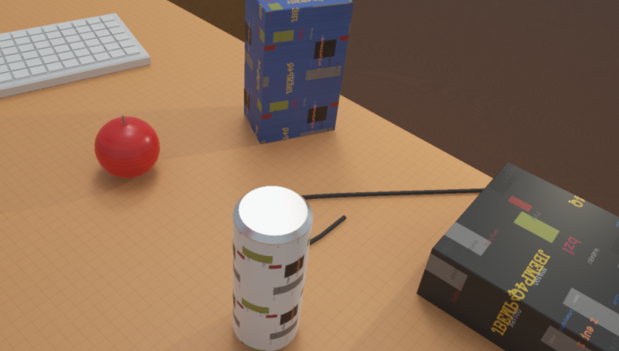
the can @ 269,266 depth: 38 centimetres
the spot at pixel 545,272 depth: 46 centimetres
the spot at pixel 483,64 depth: 253 centimetres
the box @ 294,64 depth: 59 centimetres
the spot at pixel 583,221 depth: 50 centimetres
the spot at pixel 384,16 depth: 280 centimetres
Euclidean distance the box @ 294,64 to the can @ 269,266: 27 centimetres
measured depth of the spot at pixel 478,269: 45 centimetres
